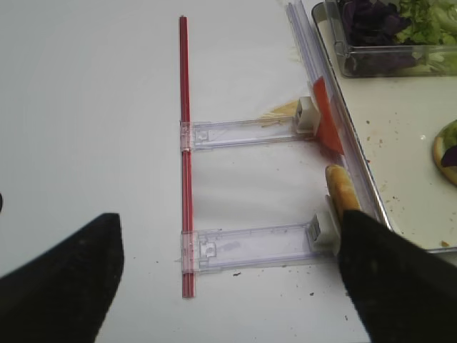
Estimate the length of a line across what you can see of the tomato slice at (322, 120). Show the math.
True size: about 8.1 cm
Endpoints: (313, 83), (332, 154)
Apparent size = sqrt((332 - 313)^2 + (154 - 83)^2) = 73 px
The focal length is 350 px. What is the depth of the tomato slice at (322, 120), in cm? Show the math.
Depth = focal length * true size / apparent size = 350 * 8.1 / 73 = 38.8 cm
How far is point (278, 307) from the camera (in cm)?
30.5
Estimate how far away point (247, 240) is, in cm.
33.8
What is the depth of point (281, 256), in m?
0.328
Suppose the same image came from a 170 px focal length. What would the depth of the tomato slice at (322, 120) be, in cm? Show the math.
Depth = focal length * true size / apparent size = 170 * 8.1 / 73 = 18.9 cm
